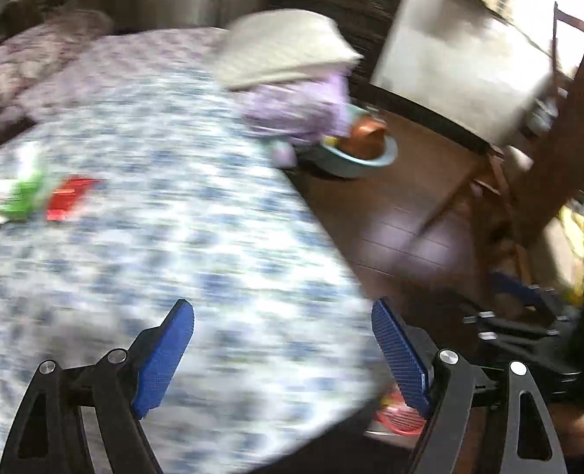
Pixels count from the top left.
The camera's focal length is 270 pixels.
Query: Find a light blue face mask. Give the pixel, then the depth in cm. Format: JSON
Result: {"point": null, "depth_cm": null}
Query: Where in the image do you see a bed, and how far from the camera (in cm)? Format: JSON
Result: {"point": [143, 223], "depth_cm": 20.6}
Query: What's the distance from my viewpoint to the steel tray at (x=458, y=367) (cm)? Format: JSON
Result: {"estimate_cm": null}
